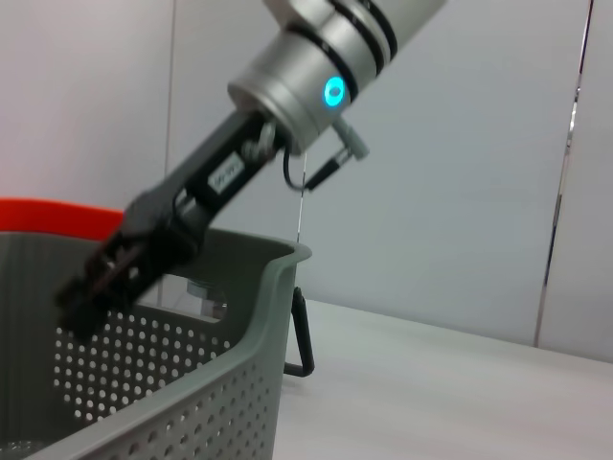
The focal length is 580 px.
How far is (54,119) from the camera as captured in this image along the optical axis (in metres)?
0.492

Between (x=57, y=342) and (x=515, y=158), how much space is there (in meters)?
0.674

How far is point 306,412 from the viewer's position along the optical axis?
0.564 metres

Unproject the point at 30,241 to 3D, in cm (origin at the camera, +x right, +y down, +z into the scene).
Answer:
(-19.9, 0.6, 43.4)

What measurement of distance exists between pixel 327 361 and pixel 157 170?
299mm

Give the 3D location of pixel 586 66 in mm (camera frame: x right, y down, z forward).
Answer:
(391, -229, 806)

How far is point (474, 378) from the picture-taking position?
0.698 metres

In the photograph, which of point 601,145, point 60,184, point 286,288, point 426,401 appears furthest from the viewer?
point 601,145

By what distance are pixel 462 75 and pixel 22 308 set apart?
686 mm

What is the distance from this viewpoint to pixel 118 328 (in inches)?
16.81

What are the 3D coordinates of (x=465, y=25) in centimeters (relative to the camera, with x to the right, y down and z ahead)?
(24.1, -30.4, 85.9)

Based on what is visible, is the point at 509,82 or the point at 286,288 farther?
the point at 509,82

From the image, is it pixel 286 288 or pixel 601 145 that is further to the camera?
pixel 601 145

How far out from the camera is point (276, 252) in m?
0.362

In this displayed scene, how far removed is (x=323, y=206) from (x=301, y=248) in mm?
644

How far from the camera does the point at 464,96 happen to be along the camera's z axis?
873 mm

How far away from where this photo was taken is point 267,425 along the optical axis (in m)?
0.324

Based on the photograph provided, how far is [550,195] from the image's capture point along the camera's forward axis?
843mm

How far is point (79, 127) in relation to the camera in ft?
1.695

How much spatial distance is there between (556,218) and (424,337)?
25.5 centimetres

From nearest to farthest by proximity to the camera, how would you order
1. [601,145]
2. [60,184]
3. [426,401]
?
[60,184], [426,401], [601,145]

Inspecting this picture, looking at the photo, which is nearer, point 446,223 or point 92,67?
point 92,67

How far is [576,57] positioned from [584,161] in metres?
0.144
